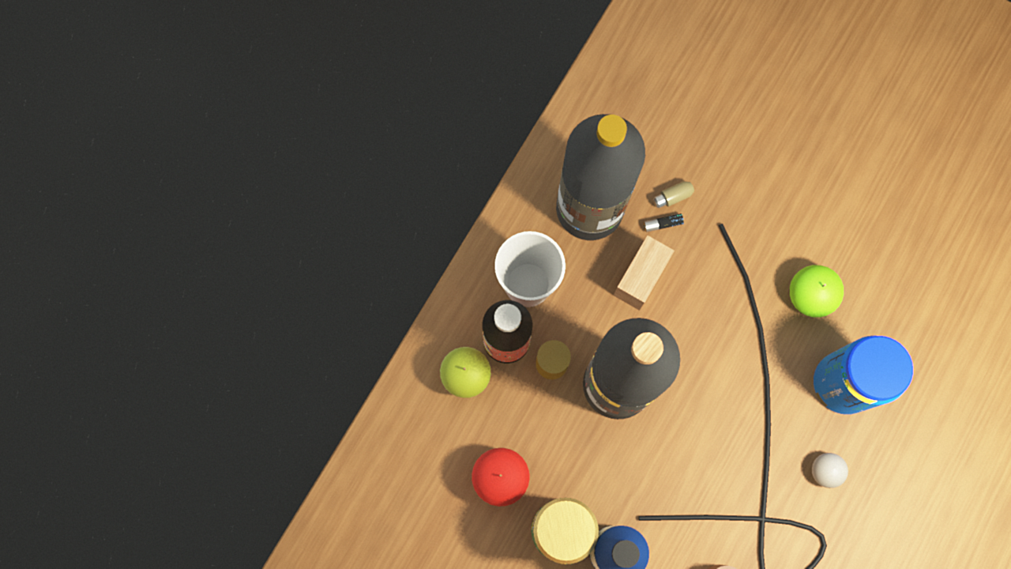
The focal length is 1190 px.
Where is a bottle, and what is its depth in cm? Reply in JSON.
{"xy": [620, 548], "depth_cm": 131.2}
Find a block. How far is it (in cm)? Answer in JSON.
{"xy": [643, 273], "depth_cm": 146.2}
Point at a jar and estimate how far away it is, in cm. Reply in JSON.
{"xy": [863, 374], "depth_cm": 134.3}
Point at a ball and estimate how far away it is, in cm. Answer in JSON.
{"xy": [829, 470], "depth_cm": 142.7}
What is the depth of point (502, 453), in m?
1.42
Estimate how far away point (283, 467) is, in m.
2.20
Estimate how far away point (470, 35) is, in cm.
236.9
